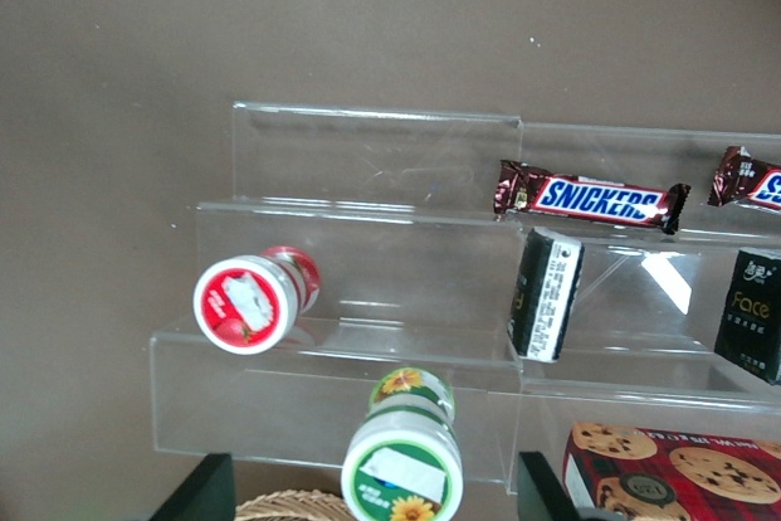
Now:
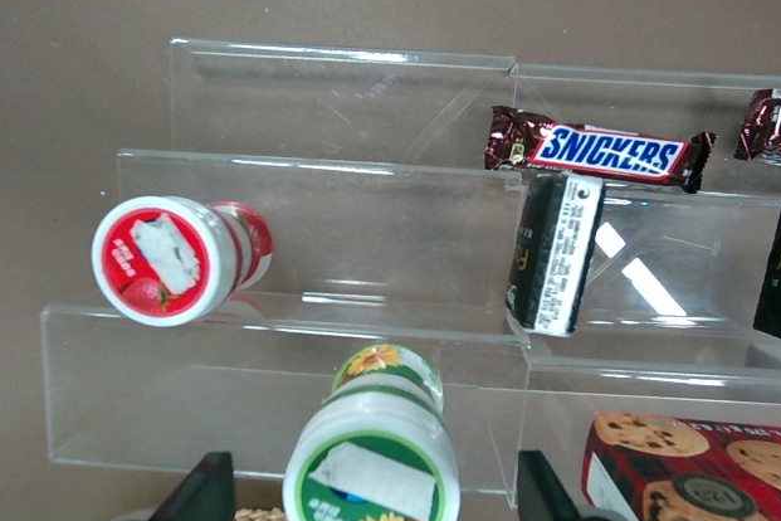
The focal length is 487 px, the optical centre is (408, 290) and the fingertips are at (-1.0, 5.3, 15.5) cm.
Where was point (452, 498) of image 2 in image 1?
[457, 487]
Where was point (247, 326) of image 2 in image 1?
[305, 352]
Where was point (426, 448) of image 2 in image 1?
[439, 452]
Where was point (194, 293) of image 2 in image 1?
[268, 330]
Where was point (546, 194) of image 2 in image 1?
[537, 252]
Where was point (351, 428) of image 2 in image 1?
[388, 438]
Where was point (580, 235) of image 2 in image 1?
[563, 285]
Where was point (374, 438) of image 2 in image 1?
[403, 445]
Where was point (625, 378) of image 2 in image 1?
[601, 395]
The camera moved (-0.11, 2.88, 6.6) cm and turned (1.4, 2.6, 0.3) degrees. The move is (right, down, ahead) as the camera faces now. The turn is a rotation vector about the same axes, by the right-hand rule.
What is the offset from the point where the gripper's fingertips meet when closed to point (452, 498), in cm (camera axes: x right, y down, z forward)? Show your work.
In image 1: (457, 487)
Lens distortion: small
Without the rotation = (457, 487) rotated by (-1.4, -2.6, -0.3) degrees = (436, 500)
Parallax in x = 436 - 452 = -16 px
Pixels from centre = 436 - 408 = 28 px
Depth = (focal length * move right - pixels from centre * move ahead) / parallax = (487 * (-0.11) - 28 * 6.6) / (-16) = (-53.57 - 184.8) / (-16) = -238.37 / (-16) = 14.9 cm
Right of the camera = (x - centre x) * depth / focal length = (452 - 408) * 14.9 / 487 = 1.3 cm
Down from the camera = (y - centre y) * depth / focal length = (498 - 290) * 14.9 / 487 = 6.4 cm
Offset = (right, down, depth) - fingertips = (1.3, 6.4, 14.9) - (-1.0, 5.3, 15.5) = (2.3, 1.1, -0.6) cm
Is that point where the fingertips would close? maybe
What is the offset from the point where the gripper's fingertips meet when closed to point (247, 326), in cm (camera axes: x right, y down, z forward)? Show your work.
In image 1: (305, 352)
Lens distortion: small
Without the rotation = (305, 352) rotated by (-1.4, -2.6, -0.3) degrees = (282, 365)
Parallax in y = 365 - 326 = 39 px
Pixels from centre = 365 - 290 = 75 px
Depth = (focal length * move down - pixels from centre * move ahead) / parallax = (487 * 2.88 - 75 * 6.6) / 39 = (1402.56 - 495) / 39 = 907.56 / 39 = 23.3 cm
Right of the camera = (x - centre x) * depth / focal length = (247 - 408) * 23.3 / 487 = -7.7 cm
Down from the camera = (y - centre y) * depth / focal length = (326 - 290) * 23.3 / 487 = 1.7 cm
Offset = (right, down, depth) - fingertips = (-7.7, 1.7, 23.3) - (-1.0, 5.3, 15.5) = (-6.7, -3.6, 7.8) cm
Is that point where the fingertips would close? no
